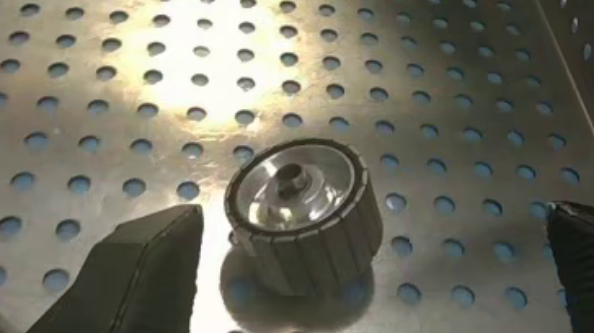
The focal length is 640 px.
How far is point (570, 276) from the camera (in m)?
0.099
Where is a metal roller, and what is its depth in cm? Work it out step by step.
Position in the image: (302, 213)
Endpoints: (279, 146), (335, 291)
Size in pixels = √((335 − 279)² + (291 − 146)²) = 155 px
Real size ≈ 3.9 cm
Distance = focal length × real size / size in pixels = 640 × 3.9 / 155 = 16.1 cm
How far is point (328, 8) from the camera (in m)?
0.247
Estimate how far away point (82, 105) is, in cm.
19.8
